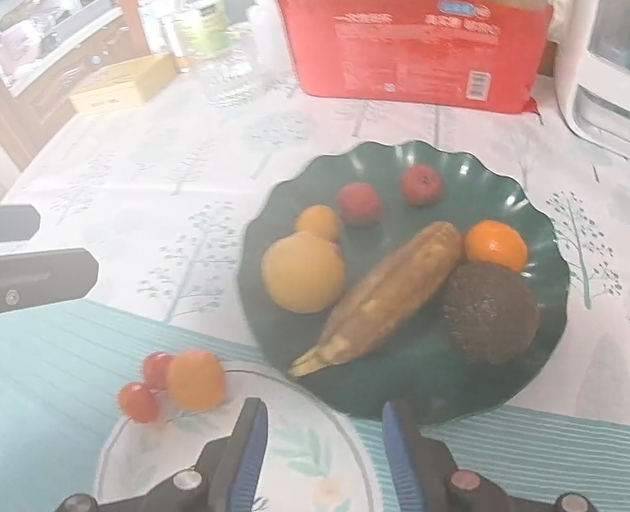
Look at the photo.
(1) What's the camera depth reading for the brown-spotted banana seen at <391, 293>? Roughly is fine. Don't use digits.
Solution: One hundred eighty-eight millimetres
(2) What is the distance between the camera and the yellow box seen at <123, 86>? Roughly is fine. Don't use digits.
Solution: Four hundred ninety-four millimetres
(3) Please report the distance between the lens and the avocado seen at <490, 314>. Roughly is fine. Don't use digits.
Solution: One hundred eighty-nine millimetres
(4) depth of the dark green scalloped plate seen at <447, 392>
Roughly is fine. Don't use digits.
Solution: Two hundred six millimetres
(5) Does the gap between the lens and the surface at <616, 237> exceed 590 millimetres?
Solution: Nope
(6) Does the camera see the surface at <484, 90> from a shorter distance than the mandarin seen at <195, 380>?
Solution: Nope
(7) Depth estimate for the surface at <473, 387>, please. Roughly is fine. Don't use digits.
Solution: Two hundred two millimetres
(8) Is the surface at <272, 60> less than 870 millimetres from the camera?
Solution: Yep
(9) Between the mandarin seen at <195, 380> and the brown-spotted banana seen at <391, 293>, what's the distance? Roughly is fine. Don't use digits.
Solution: One hundred thirty millimetres
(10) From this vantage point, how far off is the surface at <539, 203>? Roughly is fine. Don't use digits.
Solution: Three hundred two millimetres
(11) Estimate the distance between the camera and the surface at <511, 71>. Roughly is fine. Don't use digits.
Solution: Three hundred thirty-six millimetres
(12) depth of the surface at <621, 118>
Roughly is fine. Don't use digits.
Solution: Three hundred four millimetres
